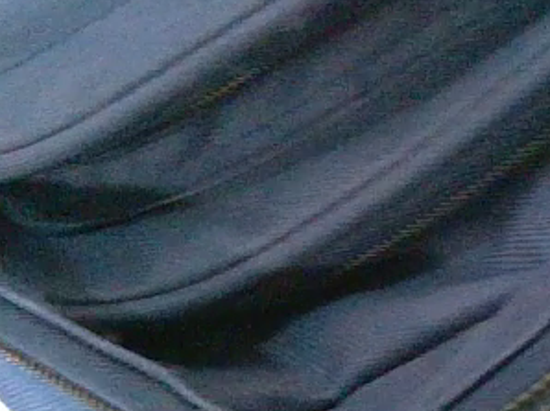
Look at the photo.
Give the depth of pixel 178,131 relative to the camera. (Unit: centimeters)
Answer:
About 12.9 centimeters
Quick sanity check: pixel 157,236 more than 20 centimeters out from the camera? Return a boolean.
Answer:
False
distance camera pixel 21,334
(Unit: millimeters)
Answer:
About 112 millimeters
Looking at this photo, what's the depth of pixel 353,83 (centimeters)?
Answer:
About 12.0 centimeters
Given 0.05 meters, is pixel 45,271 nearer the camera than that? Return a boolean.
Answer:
False
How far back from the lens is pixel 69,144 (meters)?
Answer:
About 0.131 meters
